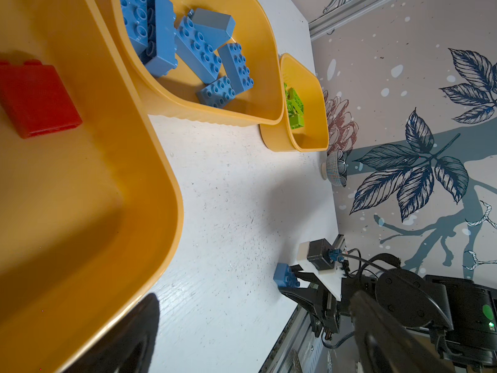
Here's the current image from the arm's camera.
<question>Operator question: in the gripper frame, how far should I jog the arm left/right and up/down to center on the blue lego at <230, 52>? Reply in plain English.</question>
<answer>The gripper should go 3.1 cm left and 10.8 cm up.</answer>
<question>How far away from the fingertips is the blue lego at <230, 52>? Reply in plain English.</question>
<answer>It's 31.0 cm.</answer>
